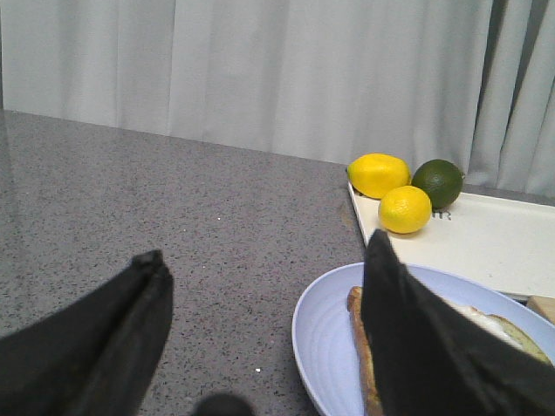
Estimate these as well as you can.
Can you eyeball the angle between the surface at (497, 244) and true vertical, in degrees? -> roughly 89 deg
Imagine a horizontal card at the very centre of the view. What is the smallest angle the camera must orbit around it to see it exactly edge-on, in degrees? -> roughly 25 deg
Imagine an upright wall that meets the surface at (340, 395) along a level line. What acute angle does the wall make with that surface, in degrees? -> roughly 73 deg
